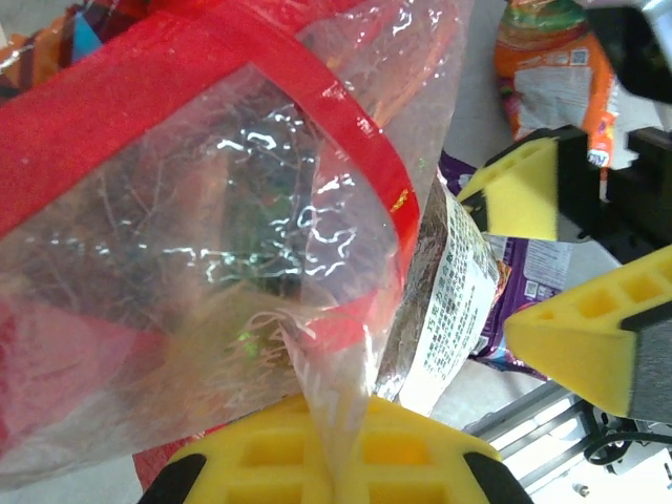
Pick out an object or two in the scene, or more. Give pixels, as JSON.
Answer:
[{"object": "red packet", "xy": [158, 95]}]

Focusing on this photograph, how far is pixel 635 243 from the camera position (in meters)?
0.194

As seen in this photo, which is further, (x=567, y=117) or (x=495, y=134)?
(x=495, y=134)

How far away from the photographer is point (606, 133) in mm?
328

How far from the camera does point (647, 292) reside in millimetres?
118

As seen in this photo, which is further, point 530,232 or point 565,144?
point 530,232

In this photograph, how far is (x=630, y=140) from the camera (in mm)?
194

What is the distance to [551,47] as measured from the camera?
32.0 cm

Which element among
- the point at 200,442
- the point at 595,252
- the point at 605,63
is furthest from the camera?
the point at 595,252

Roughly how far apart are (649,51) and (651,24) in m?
0.012

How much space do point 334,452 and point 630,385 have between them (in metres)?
0.100

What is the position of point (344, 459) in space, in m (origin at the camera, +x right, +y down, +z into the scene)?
(0.002, 0.031, 0.061)

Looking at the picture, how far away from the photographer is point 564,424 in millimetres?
343

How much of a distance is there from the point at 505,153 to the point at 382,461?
200mm

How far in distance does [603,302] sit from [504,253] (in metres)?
0.186

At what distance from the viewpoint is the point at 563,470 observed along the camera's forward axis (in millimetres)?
338

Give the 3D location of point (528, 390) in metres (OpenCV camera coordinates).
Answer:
(0.165, 0.113, 0.339)

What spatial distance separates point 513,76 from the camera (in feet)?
1.089
